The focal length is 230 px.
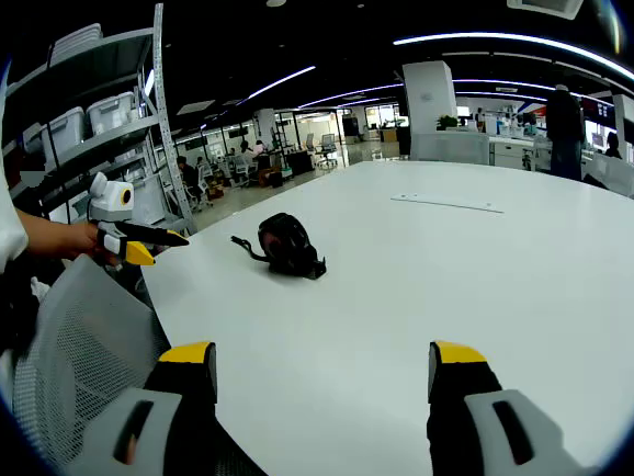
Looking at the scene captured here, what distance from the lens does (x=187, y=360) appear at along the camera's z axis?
8.6 centimetres

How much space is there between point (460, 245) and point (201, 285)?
17.42 inches

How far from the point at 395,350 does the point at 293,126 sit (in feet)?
18.864

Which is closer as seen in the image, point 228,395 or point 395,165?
point 228,395

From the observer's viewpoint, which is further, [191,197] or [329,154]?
[329,154]

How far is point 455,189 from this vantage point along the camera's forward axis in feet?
1.870

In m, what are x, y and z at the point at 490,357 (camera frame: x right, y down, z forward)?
(0.160, 0.111, 0.150)

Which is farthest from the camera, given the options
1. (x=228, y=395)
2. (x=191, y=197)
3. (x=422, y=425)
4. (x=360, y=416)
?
(x=191, y=197)

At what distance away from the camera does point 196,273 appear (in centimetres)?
41.0

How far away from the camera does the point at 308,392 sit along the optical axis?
17.2cm

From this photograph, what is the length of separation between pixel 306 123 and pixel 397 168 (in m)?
4.931

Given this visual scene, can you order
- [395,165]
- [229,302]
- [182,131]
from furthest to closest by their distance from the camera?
[182,131] > [395,165] > [229,302]

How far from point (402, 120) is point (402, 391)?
19.153 feet

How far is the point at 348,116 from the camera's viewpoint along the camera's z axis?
16.231 feet

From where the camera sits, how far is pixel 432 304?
0.235m

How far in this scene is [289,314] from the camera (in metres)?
0.272

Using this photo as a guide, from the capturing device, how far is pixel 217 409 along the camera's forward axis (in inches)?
6.24

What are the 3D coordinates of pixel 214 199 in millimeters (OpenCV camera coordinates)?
(-2156, -812, 4511)

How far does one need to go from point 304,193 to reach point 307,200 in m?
0.080

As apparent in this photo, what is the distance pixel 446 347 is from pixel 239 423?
17.8 cm

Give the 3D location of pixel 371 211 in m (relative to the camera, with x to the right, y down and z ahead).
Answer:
(0.126, -0.063, 0.530)

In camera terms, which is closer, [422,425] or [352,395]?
[422,425]

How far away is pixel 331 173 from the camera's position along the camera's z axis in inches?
40.22
